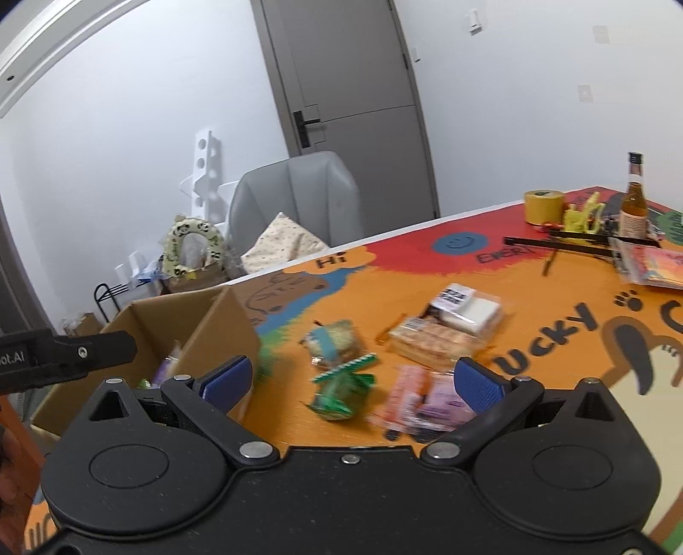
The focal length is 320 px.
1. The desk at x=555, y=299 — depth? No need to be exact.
1 ft
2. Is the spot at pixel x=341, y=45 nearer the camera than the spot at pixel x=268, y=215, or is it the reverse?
the spot at pixel x=268, y=215
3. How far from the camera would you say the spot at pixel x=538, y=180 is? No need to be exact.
3 ft
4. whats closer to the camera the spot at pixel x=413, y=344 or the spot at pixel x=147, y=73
the spot at pixel x=413, y=344
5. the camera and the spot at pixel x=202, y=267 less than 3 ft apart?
no
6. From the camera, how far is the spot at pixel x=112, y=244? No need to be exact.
6 ft
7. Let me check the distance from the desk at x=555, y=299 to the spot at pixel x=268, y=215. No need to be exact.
3 ft
